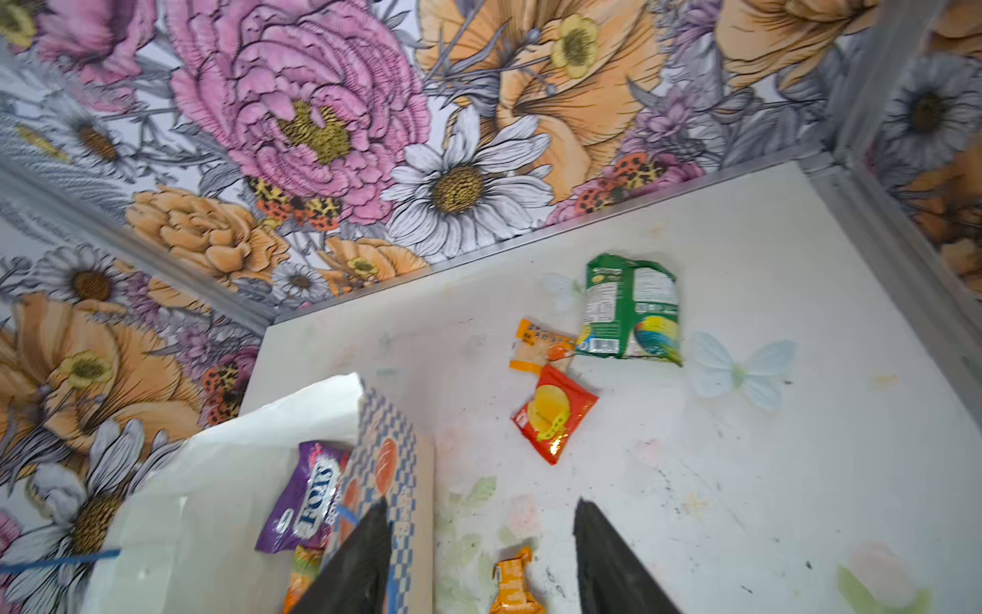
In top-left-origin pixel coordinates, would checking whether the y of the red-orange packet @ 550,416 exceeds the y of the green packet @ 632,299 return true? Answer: Yes.
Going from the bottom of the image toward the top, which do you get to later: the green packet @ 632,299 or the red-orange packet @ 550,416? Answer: The green packet.
